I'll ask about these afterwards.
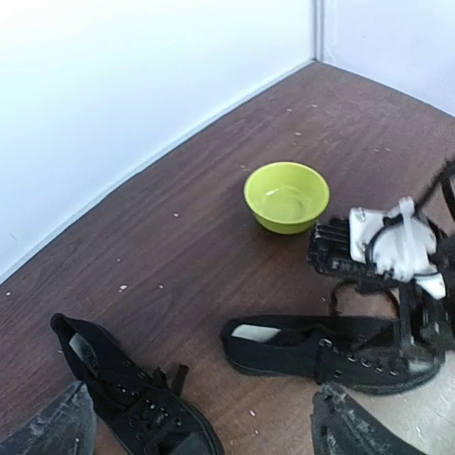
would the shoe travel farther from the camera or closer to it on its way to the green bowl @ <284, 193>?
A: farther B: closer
A
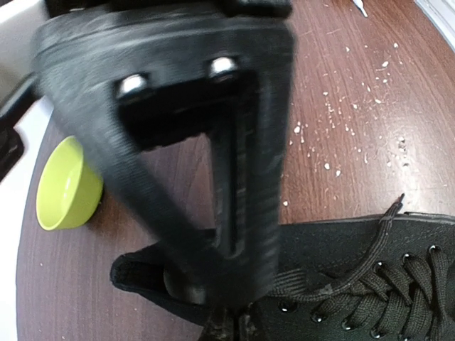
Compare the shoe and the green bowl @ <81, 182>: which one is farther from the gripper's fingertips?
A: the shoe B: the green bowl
B
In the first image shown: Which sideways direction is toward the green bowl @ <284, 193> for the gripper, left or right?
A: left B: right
B
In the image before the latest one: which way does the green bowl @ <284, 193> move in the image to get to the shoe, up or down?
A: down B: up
A
